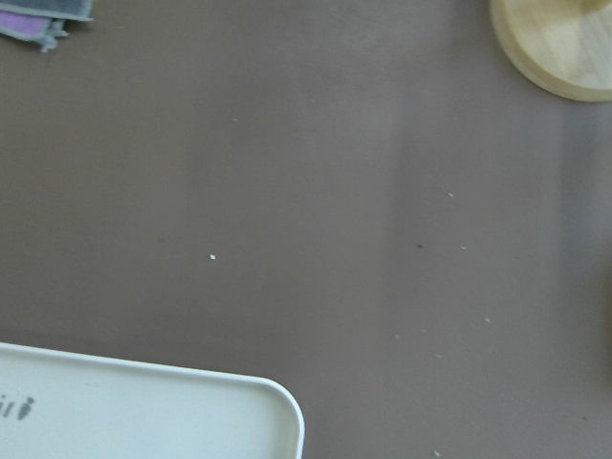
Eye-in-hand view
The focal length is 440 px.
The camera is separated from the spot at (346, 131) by 0.326m.
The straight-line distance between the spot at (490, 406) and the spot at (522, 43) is 0.262m.
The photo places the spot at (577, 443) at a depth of 0.305m.
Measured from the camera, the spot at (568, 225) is 0.318m away.
